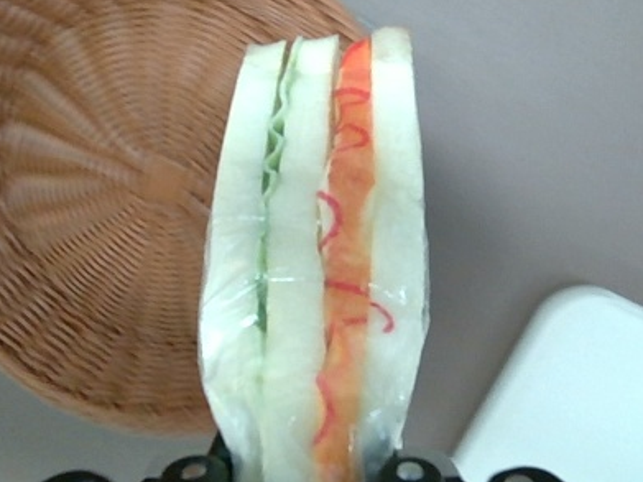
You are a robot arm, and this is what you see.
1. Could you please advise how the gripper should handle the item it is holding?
Please hold it gently, with just enough force to keep it from slipping, so that the soft sandwich isn't squashed.
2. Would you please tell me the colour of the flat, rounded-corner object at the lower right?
It is white.
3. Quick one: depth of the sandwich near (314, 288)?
13.1 cm.
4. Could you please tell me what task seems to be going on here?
The gripper seems to be moving a wrapped sandwich, perhaps into or out of the basket.
